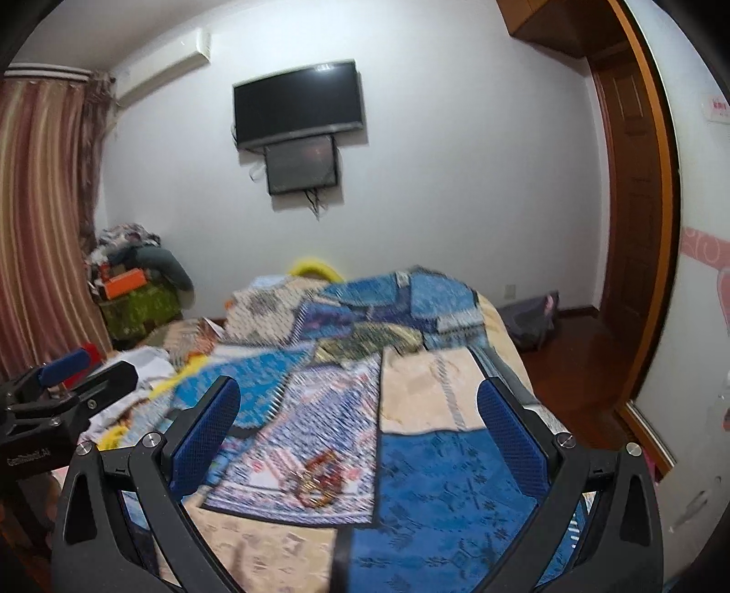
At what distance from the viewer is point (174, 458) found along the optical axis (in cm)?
6.1

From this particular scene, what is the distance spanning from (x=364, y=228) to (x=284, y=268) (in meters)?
0.54

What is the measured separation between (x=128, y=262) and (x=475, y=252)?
6.921 ft

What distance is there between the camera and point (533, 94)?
3.790 ft

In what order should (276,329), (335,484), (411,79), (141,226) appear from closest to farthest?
(335,484) → (276,329) → (411,79) → (141,226)

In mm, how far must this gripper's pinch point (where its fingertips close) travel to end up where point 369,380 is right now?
277

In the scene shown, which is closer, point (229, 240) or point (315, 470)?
point (315, 470)

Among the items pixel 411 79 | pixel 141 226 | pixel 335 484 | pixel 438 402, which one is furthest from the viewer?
pixel 141 226

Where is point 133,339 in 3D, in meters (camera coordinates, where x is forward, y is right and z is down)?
(1.342, -1.381, 0.233)

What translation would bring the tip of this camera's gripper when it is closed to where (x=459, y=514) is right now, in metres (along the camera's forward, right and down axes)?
(0.053, 0.089, 0.149)

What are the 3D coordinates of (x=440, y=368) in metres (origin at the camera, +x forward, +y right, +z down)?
(0.434, 0.137, 0.108)

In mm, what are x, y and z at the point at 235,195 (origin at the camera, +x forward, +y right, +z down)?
(1504, -727, -647)

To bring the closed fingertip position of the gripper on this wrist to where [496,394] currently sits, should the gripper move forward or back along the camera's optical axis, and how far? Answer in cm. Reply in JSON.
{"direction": "back", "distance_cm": 3.2}

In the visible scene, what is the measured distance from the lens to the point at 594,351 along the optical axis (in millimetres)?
1290

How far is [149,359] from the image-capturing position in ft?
2.91

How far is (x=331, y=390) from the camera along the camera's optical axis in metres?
0.39

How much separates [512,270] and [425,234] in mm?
632

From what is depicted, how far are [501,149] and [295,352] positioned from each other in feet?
5.24

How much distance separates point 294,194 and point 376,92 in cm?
76.7

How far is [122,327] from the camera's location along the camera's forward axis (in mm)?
1325

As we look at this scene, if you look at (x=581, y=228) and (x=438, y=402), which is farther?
(x=581, y=228)

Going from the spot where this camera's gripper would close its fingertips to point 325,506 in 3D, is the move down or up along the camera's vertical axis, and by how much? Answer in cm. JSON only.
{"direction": "down", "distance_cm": 14.9}

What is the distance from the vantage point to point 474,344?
620 mm

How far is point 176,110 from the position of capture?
1280 mm

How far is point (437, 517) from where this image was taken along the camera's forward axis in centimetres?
18.2

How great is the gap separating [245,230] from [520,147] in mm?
1772

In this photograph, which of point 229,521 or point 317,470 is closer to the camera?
point 229,521
